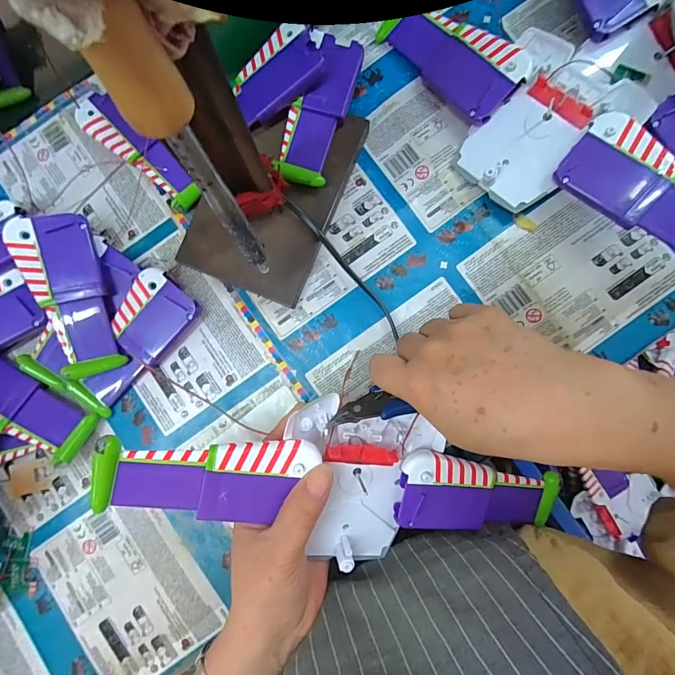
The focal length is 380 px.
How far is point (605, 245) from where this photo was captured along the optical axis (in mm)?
288

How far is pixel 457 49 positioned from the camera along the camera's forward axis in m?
0.28

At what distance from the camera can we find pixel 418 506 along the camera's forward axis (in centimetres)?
24.6

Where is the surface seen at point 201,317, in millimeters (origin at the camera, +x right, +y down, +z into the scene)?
(-111, -16, 308)

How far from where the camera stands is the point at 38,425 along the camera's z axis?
292 millimetres

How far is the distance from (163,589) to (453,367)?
0.928ft

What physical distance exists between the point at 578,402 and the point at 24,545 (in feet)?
1.33

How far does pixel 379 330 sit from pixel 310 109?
17.7 centimetres

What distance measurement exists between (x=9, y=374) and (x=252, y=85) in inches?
11.56

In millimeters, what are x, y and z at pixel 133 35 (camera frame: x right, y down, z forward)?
(-55, -81, 102)

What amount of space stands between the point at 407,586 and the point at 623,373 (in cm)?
16.8

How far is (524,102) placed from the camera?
278 mm

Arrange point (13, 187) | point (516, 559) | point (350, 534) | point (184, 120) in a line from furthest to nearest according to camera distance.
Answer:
point (13, 187), point (350, 534), point (516, 559), point (184, 120)

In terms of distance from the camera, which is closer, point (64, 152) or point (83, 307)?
point (83, 307)

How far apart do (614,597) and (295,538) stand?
0.545 feet

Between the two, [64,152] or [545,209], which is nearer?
[545,209]

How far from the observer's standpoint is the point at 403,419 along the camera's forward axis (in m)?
0.26

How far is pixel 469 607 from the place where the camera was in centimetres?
20.3

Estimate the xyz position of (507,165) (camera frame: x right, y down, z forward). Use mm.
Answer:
(127, -128, 283)

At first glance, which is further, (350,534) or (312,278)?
(312,278)

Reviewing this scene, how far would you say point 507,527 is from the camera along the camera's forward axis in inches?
10.46

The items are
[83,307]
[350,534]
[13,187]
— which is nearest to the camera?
[350,534]

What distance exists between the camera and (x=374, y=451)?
25.0cm
